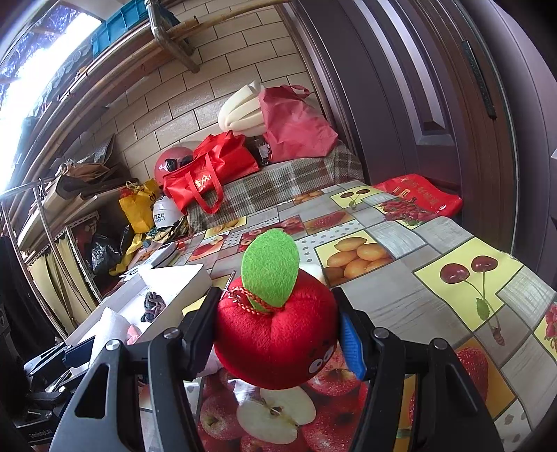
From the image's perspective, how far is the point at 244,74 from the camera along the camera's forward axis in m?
0.913

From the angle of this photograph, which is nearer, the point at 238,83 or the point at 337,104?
the point at 337,104

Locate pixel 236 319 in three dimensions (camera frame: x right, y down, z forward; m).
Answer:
(-0.017, 0.036, 0.087)

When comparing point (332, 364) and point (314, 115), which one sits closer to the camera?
point (332, 364)

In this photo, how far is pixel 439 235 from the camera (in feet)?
0.821

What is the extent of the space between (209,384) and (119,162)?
1391 millimetres

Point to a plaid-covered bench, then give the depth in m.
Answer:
[279, 184], 0.792 m

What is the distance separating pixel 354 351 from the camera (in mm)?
71

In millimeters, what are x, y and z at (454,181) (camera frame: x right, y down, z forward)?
(535, -164, 465)

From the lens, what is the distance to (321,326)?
0.084 m

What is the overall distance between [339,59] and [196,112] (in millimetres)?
785

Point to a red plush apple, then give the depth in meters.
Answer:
(275, 334), 0.082 meters

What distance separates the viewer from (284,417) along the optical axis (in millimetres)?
125

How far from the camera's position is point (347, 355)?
7.7 cm

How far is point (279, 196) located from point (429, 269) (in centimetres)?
64.8

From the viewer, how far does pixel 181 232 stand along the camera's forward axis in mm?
926

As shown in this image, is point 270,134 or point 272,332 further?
point 270,134

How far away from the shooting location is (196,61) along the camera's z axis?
86.3 cm

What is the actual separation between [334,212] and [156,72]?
1324mm
